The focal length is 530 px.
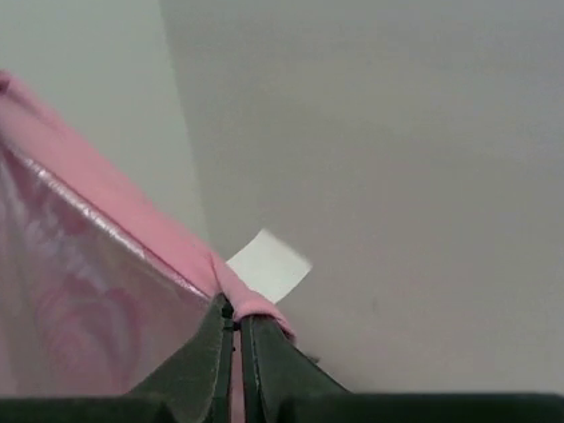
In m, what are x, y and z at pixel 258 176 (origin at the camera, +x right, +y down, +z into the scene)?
(-0.037, -0.053, 0.816)

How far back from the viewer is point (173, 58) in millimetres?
846

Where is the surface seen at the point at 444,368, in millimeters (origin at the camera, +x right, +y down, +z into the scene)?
(217, 212, 714)

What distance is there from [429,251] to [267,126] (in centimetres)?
28.2

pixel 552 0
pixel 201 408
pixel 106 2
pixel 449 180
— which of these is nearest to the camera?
pixel 201 408

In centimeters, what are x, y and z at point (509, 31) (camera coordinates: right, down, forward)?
(20.2, -16.0, 48.5)

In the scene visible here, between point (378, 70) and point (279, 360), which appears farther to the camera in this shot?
point (378, 70)

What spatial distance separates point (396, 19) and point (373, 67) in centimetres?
5.9

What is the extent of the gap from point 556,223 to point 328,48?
0.312 meters

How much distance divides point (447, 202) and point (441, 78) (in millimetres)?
140

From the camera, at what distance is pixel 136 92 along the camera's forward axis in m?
0.832

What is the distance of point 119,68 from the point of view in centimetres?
80.4

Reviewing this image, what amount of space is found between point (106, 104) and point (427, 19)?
49.8 cm

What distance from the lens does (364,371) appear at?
83.6cm

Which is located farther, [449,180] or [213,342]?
[449,180]

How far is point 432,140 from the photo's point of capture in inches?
23.05

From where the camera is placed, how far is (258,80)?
731 mm

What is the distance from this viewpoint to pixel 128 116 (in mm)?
834

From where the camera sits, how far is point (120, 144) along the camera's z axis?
0.837 meters

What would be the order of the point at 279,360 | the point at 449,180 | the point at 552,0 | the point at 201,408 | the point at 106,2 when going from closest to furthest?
the point at 201,408 < the point at 279,360 < the point at 552,0 < the point at 449,180 < the point at 106,2

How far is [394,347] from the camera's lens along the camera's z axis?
763 mm

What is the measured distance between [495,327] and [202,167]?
20.70 inches
